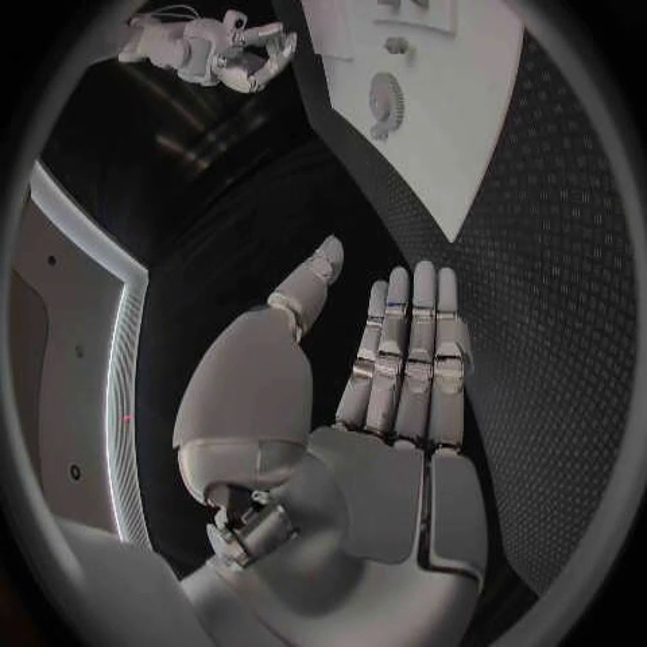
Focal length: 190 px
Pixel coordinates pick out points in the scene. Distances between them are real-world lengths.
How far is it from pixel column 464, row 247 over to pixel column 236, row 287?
Roughly 104.3cm
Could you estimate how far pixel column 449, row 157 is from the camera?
Roughly 12.7cm
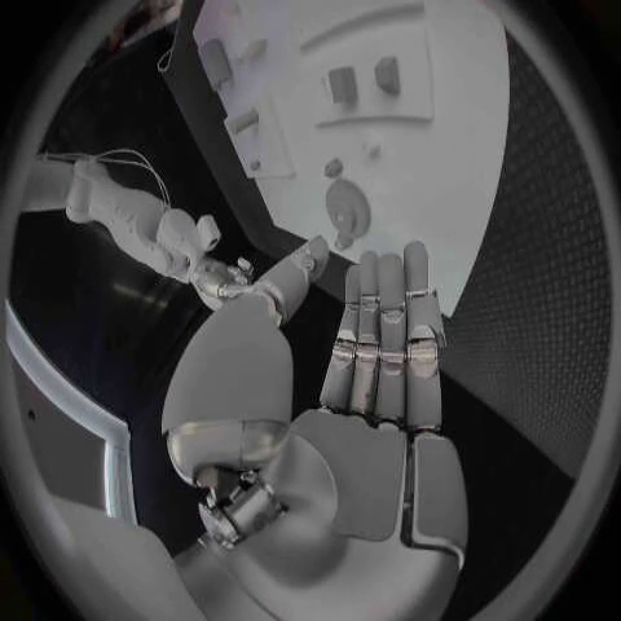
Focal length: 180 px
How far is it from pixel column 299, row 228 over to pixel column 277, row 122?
Roughly 15.6cm
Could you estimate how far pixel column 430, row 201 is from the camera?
Roughly 11.9cm
